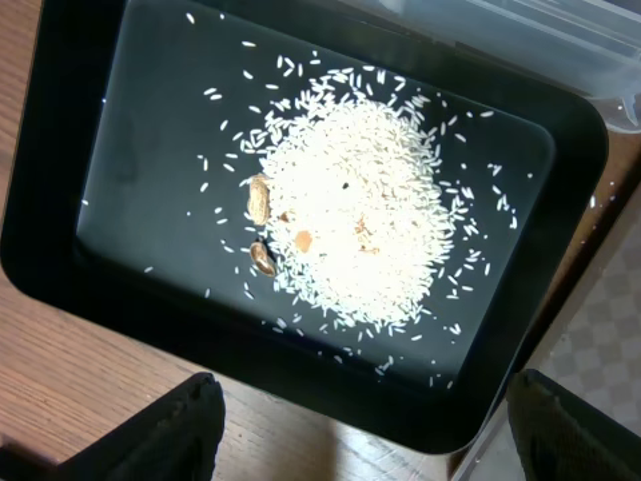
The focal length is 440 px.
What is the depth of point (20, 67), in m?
0.25
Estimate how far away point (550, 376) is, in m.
0.25
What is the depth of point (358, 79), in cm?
23.1
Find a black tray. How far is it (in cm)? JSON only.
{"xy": [78, 254], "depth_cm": 26.8}
